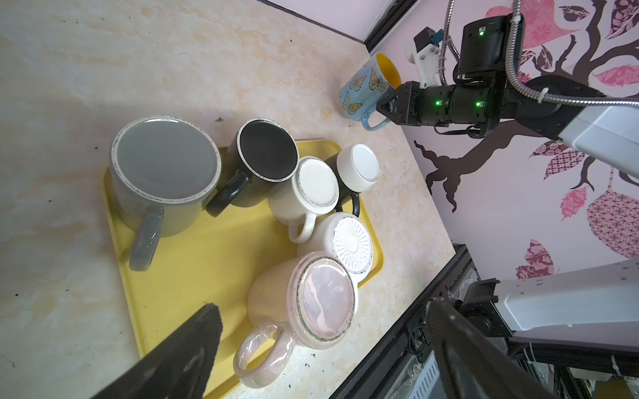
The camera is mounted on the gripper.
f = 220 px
Q: how far is it the point at (161, 107) to the point at (126, 230)
I need it in millimeters.
A: Roughly 160 mm.
Q: How far is the point at (126, 230) from where the picture was taken? I need it in millimeters.
A: Roughly 237 mm.
Q: What depth would a depth sensor at the camera report for the point at (192, 326)? I need it in millimeters.
A: Roughly 80 mm.
Q: Depth estimate for the point at (132, 144), please. I need it in millimeters.
A: Roughly 170 mm.
Q: Camera-to-point at (522, 176) range? I need it in millimeters.
A: Roughly 595 mm.
